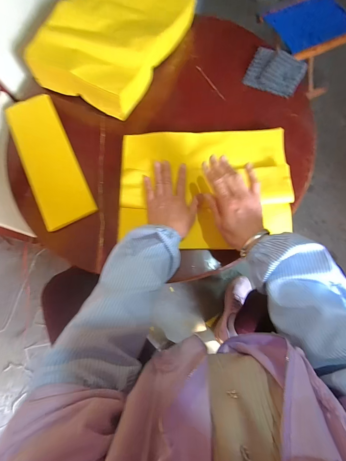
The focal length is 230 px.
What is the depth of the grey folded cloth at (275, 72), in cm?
57.6
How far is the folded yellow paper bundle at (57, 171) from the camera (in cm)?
54.5
